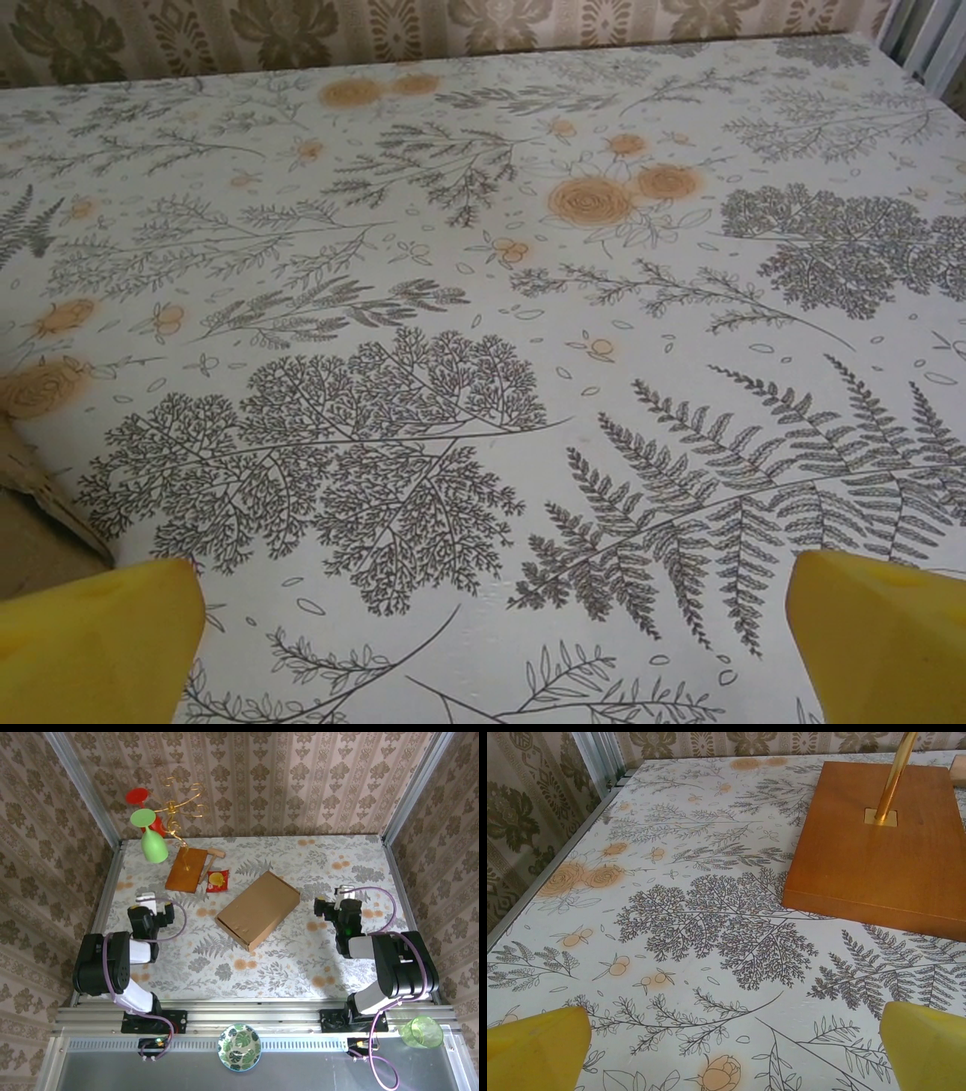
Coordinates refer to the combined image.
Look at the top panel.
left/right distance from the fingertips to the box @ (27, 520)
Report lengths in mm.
left 115
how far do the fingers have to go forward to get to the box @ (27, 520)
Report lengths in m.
0.046
